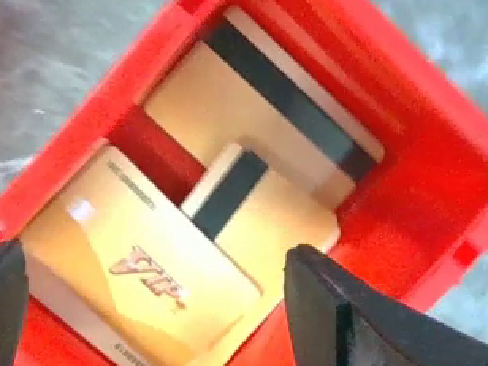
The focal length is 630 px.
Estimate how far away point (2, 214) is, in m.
0.180
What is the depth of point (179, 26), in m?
0.175
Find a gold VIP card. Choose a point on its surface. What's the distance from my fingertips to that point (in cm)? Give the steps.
Where the fingertips would meet: at (165, 248), depth ≈ 14.9 cm
Gold VIP card: at (114, 254), depth ≈ 24.5 cm
Forward = object depth - fingertip depth = 24.5 - 14.9 = 9.6 cm
Right of the fingertips ≈ -2.2 cm
Down from the fingertips ≈ 1.3 cm
Straight-line distance = sqrt(forward^2 + right^2 + down^2) = sqrt(9.6^2 + (-2.2)^2 + 1.3^2) = 9.9 cm
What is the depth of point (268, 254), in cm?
24.7
